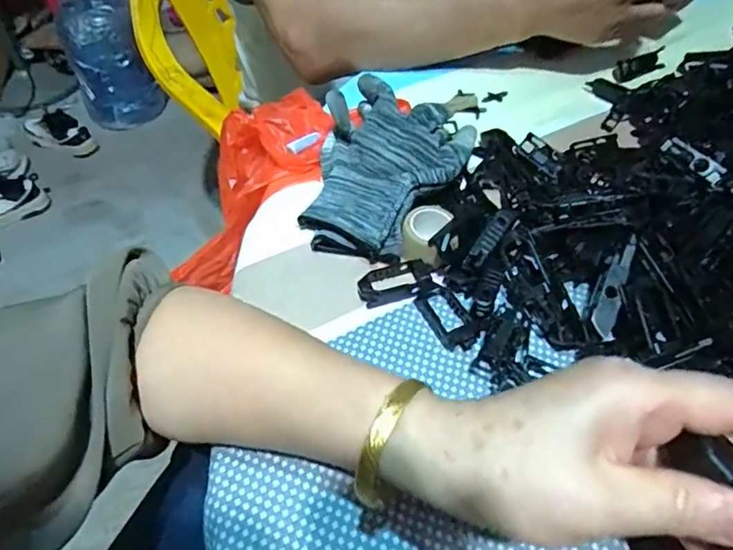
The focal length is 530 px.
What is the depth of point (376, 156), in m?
0.365
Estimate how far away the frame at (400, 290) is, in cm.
34.5
